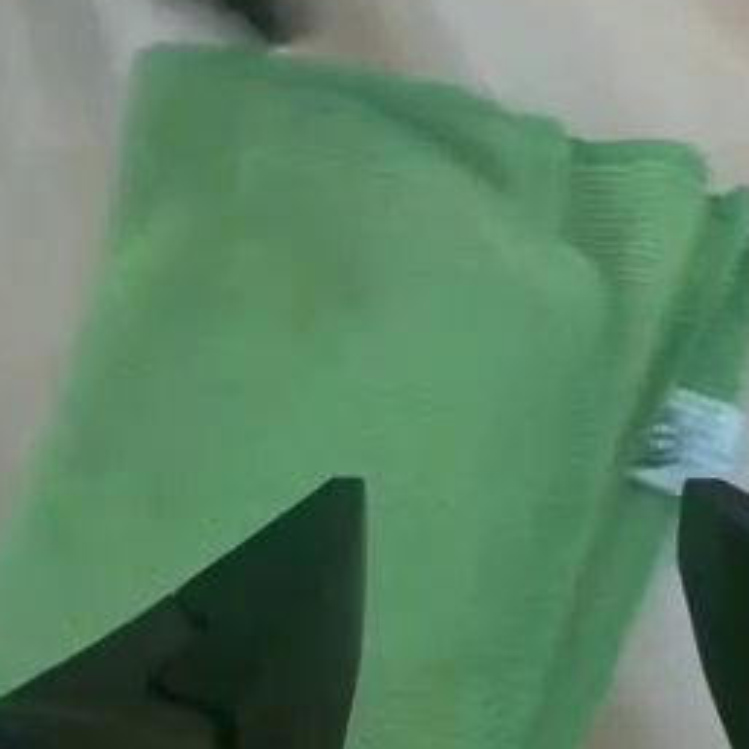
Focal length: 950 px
Q: From this photo, how wide is the white care label at (695, 441)? Roughly is fine.
A: 2 cm
Q: Give the 3D distance separating the green towel at (421, 287) and the white care label at (695, 441). Roughly is fine.
A: 6 cm
Q: What distance is the white care label at (695, 441) from the camera at? Roughly is fine.
A: 19 cm
